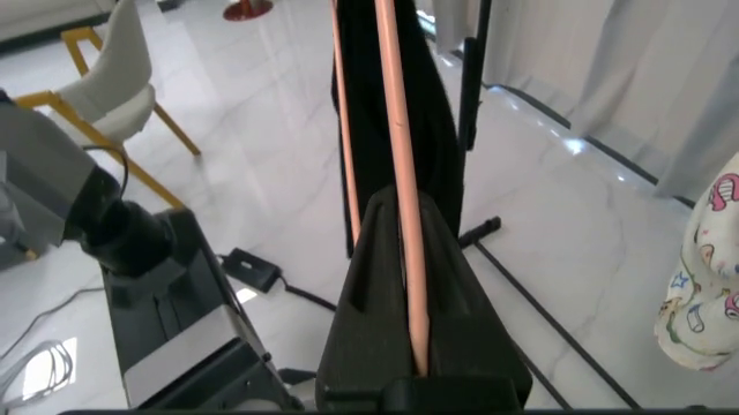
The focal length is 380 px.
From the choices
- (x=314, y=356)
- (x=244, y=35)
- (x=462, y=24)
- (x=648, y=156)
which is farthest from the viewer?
(x=244, y=35)

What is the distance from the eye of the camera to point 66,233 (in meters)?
0.403

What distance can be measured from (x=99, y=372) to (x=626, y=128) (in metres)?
2.030

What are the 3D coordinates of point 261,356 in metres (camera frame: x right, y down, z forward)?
(-0.129, 0.183, 0.452)

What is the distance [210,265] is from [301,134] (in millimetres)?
1391

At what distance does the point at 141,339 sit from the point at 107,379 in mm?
927

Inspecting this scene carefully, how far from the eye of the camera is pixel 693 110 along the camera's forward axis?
1193mm

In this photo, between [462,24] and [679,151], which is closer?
[679,151]

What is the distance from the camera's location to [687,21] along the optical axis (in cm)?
110.2

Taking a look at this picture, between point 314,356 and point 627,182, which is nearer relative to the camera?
point 314,356

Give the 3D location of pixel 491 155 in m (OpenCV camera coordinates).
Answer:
(0.528, -0.222, 1.589)

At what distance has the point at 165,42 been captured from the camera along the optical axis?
2684mm

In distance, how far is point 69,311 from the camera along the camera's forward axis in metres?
1.305

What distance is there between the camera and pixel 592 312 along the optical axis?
3.635 ft

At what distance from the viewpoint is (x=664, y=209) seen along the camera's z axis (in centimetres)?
130.4

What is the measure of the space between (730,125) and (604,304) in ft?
2.151

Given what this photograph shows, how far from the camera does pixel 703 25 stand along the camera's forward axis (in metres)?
1.071

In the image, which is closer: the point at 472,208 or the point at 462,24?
the point at 472,208

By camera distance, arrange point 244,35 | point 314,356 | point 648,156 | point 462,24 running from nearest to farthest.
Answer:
point 314,356 → point 648,156 → point 462,24 → point 244,35

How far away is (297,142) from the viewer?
1789mm

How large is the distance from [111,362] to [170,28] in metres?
2.592

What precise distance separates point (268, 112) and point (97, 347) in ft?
4.206

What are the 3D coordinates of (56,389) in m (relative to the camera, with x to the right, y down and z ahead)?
(-0.967, 0.567, 1.138)
